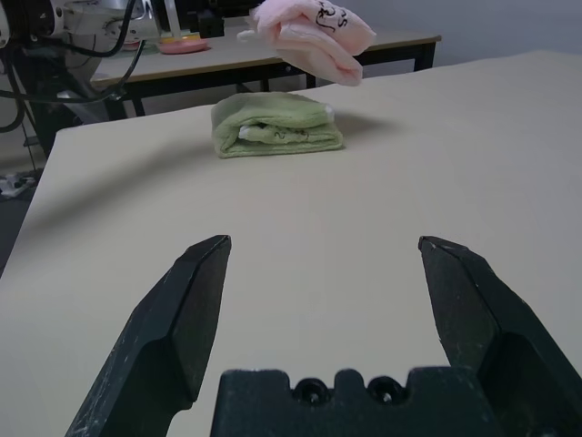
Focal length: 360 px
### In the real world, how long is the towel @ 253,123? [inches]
6.1 inches

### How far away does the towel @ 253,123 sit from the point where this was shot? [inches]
18.0 inches

